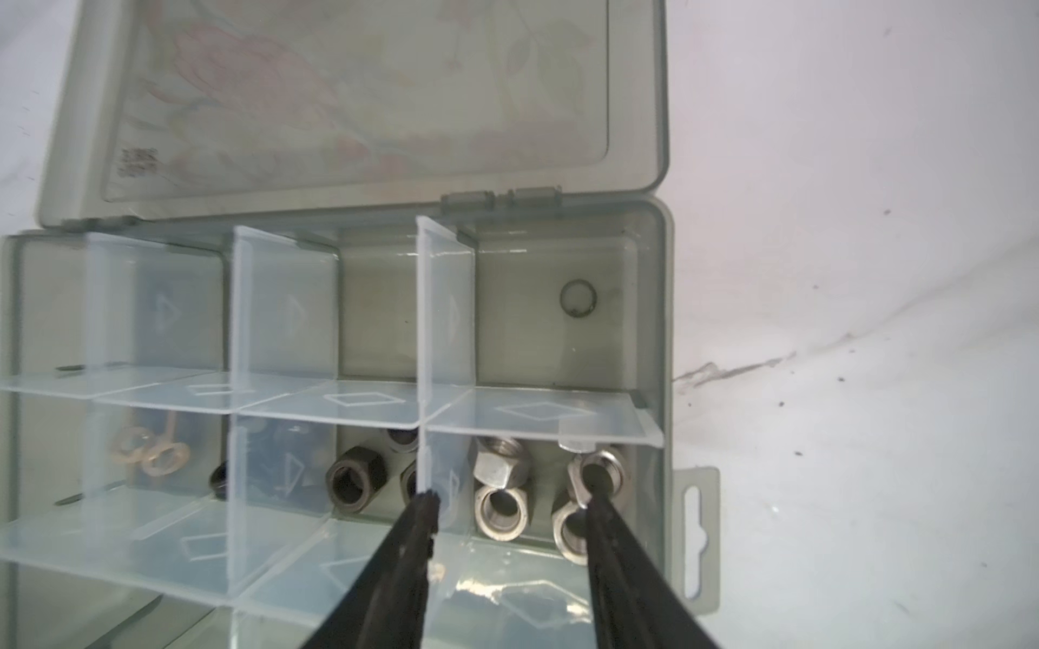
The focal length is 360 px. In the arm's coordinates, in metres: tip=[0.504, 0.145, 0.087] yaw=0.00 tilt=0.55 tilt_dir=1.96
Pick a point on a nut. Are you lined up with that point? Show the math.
Nut: pixel (503, 458)
Spot straight below the gripper: (538, 434)
Gap right in the image: about -0.011 m
Gap up in the image: about -0.003 m
Image right, in the arm's axes = (cos(yaw), sin(yaw)) = (cos(0.00), sin(0.00)) = (1.000, 0.000)
Image up, in the arm's axes = (-sin(yaw), cos(yaw)) = (0.000, 1.000)
Move = gap right * image right + gap up * image up = -0.011 * (1.000, 0.000) + (-0.003) * (0.000, 1.000) = (-0.011, -0.003) m
Target = tip + move = (0.504, 0.145) + (-0.011, -0.003) = (0.493, 0.142) m
Length of the move = sqrt((-0.011)^2 + (-0.003)^2) = 0.011 m
Lined up (within 0.02 m)? 0.011 < 0.02, so yes
